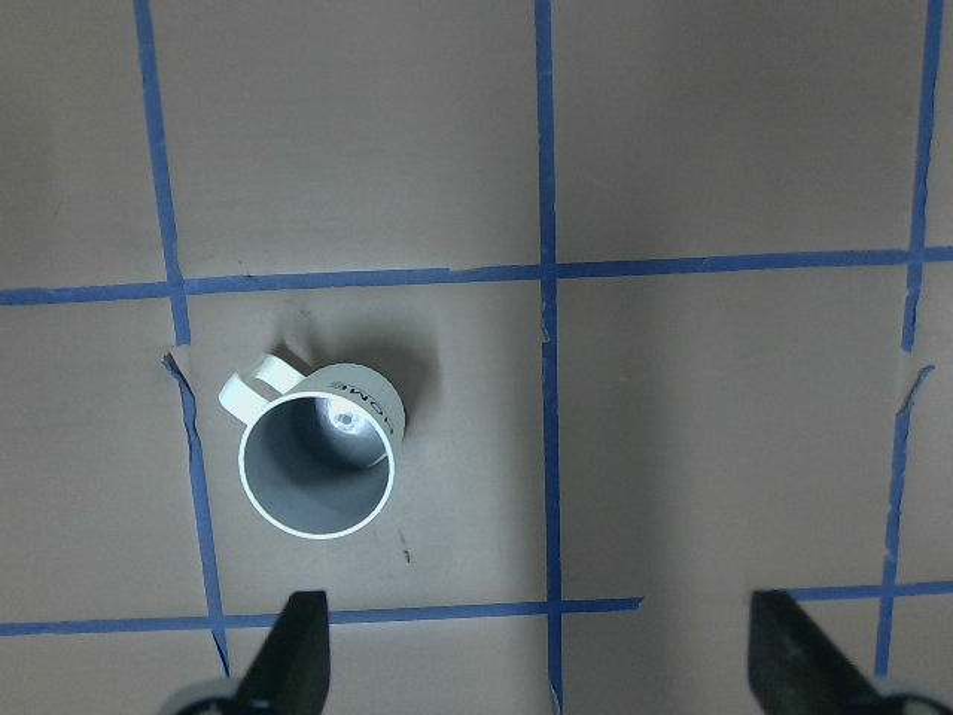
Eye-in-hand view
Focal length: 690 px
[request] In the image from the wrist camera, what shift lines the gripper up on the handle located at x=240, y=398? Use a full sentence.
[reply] In the wrist camera view, aligning the jaws with the handle located at x=240, y=398 takes a move of 145 mm to the left and 12 mm up.
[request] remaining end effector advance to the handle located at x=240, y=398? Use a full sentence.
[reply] Measured along the approach axis, the fingertips are short of the handle located at x=240, y=398 by 219 mm.
